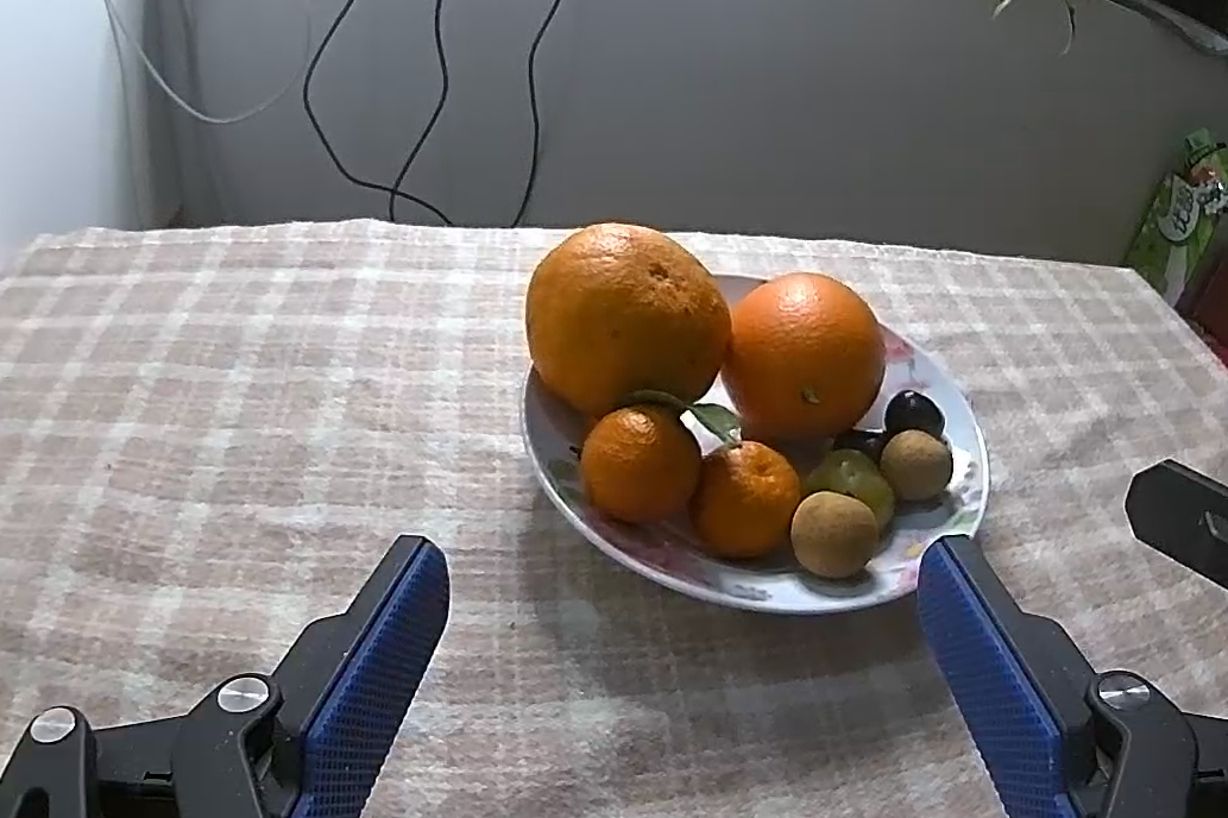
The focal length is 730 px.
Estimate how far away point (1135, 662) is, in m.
0.224
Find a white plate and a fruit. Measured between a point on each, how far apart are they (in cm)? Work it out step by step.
White plate: pixel (668, 554), depth ≈ 22.0 cm
Fruit: pixel (806, 339), depth ≈ 25.4 cm
Gap in the image plane ≈ 8.2 cm
Depth gap = 25.4 − 22.0 = 3.4 cm
Distance = √(gap in the image plane² + depth gap²) = √(8.2² + 3.4²) = 8.9 cm
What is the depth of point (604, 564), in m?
0.240
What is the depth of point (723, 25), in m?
0.619
